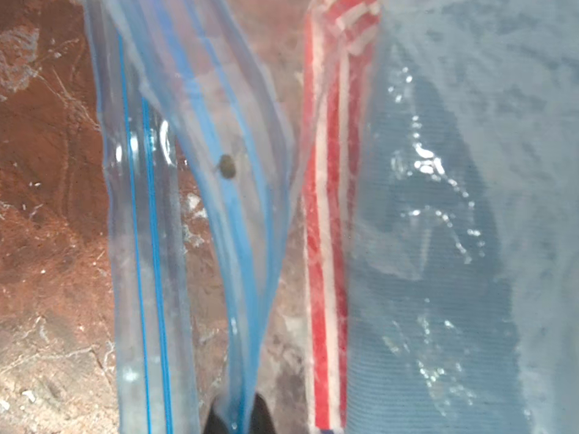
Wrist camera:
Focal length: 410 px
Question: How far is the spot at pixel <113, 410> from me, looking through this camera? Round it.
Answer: 0.17 metres.

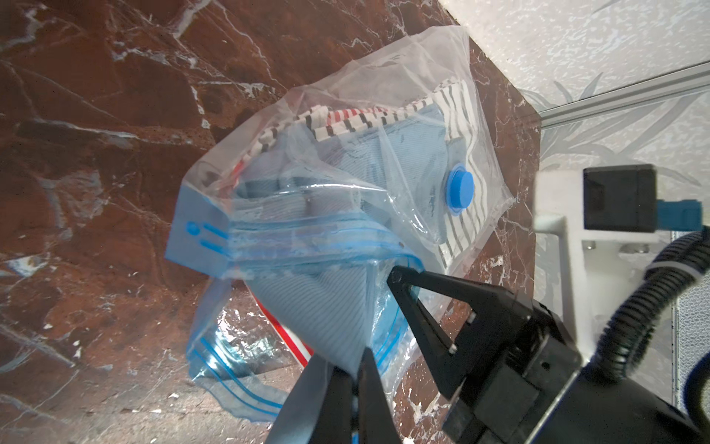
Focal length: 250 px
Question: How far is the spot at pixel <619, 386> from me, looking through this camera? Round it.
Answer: 0.12 metres.

